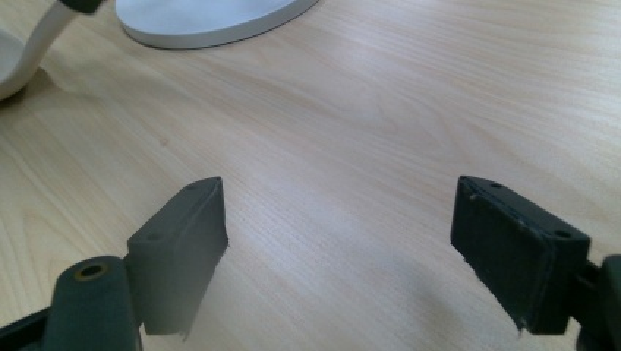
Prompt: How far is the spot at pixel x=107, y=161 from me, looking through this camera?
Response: roughly 18.6 cm

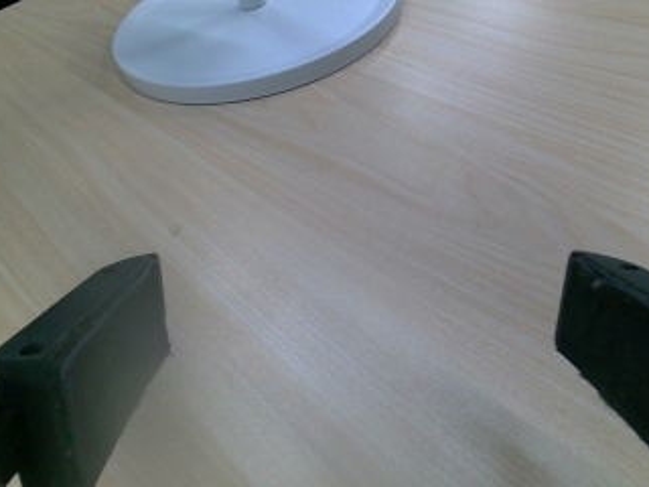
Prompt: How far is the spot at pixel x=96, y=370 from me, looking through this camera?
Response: roughly 6.8 cm

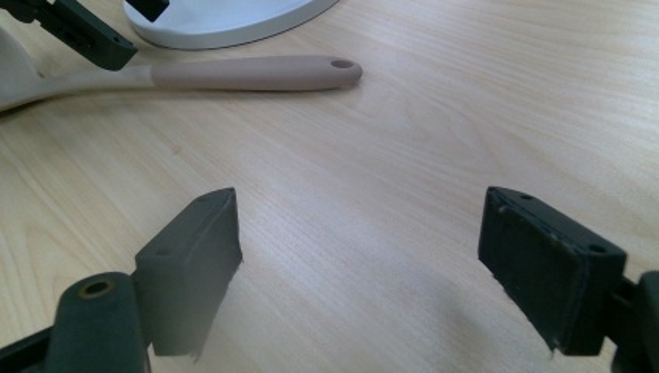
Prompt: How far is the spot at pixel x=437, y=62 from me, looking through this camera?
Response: roughly 19.6 cm

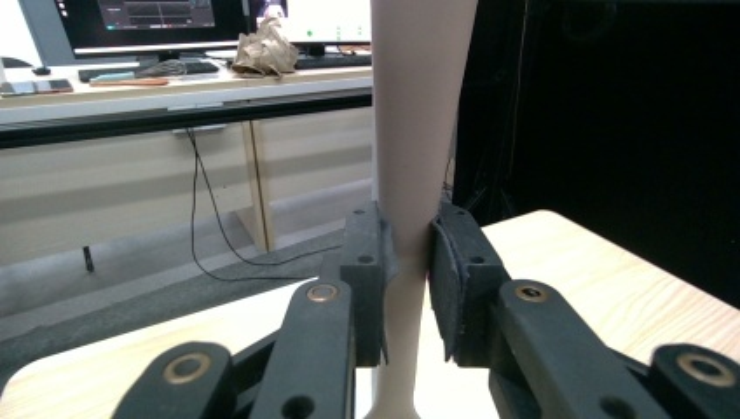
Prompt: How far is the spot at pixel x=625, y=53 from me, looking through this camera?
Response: roughly 122.3 cm

